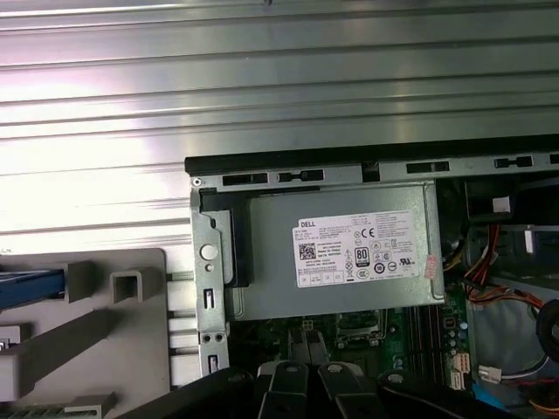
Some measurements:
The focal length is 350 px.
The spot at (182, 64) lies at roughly 380 mm from the camera.
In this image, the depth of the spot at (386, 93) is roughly 385 mm.
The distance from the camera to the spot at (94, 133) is 374 mm.
